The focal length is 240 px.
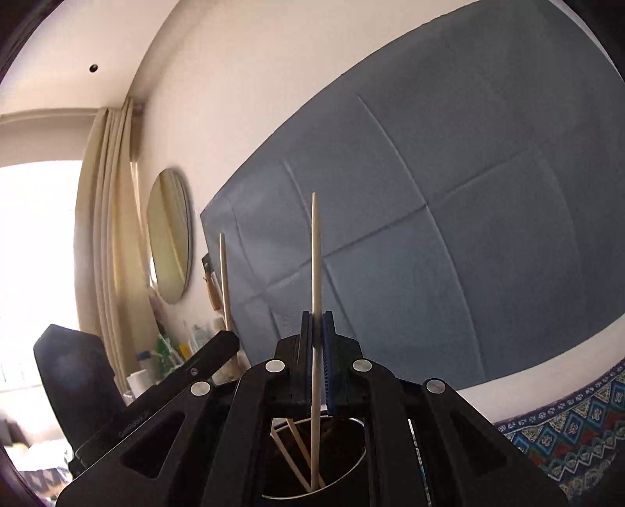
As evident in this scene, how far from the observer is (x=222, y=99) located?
0.606 m

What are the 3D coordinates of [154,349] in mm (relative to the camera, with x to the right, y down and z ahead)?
(-766, 432, 918)

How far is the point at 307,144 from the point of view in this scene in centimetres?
43.5

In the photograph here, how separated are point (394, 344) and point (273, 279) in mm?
292

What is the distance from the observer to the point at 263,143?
50.9 cm

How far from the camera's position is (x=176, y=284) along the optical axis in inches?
33.90

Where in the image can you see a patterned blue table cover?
[566, 425]

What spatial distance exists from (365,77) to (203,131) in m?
0.591

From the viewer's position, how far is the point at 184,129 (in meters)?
0.772

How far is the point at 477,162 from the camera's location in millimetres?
262

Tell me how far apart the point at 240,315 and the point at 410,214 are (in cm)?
50.1

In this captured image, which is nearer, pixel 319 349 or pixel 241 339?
pixel 319 349

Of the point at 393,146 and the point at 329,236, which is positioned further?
the point at 329,236

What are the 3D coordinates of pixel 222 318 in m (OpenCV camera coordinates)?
(-0.267, 0.172, 0.664)

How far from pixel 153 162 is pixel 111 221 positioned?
391 mm

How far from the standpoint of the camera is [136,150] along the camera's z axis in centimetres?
129.3

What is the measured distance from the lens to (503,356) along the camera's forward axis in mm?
259

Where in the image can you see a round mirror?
(170, 234)

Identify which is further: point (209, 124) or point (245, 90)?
point (209, 124)
